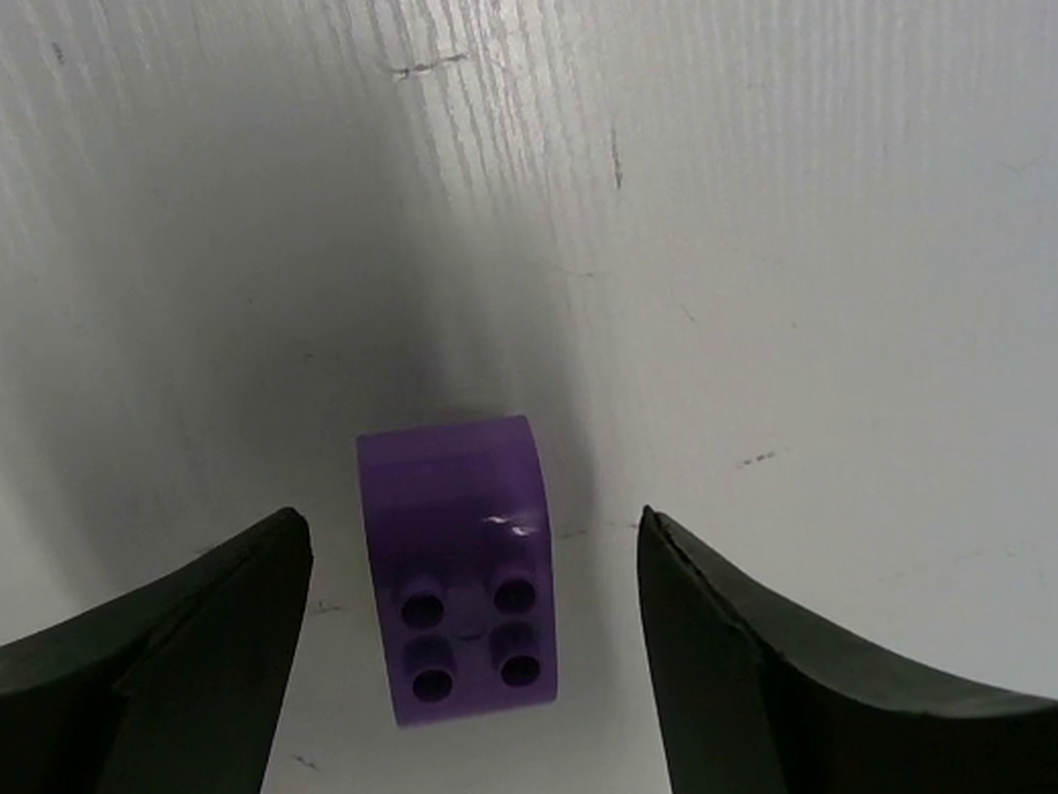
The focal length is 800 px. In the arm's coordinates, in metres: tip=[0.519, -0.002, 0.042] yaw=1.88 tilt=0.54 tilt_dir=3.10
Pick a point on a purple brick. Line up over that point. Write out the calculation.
Purple brick: pixel (456, 518)
Going straight down, the gripper lands at: (471, 526)
Offset right in the image ≈ -0.005 m
Offset up in the image ≈ 0.009 m
Image right, in the arm's axes = (cos(yaw), sin(yaw)) = (cos(1.88), sin(1.88)) = (-0.304, 0.953)
Image up, in the arm's axes = (-sin(yaw), cos(yaw)) = (-0.953, -0.304)
Move = offset right × image right + offset up × image up = -0.005 × (-0.304, 0.953) + 0.009 × (-0.953, -0.304) = (-0.007, -0.008) m
Target = tip + move = (0.519, -0.002) + (-0.007, -0.008) = (0.512, -0.010) m
Length of the move = √((-0.007)² + (-0.008)²) = 0.011 m
Lined up to begin with (within 0.02 m)? 0.011 < 0.02, so yes
